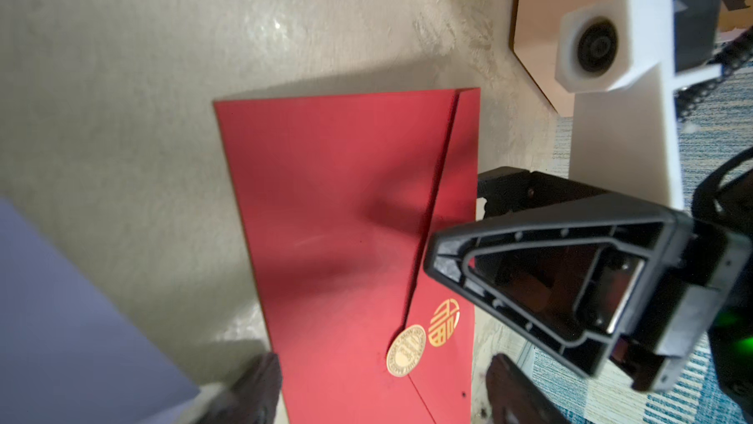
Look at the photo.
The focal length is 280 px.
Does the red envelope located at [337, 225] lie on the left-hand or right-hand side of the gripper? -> left
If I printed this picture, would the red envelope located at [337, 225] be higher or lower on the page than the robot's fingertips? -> higher
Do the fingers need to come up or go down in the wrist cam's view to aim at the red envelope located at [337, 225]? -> up
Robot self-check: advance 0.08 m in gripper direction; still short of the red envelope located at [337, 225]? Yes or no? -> no
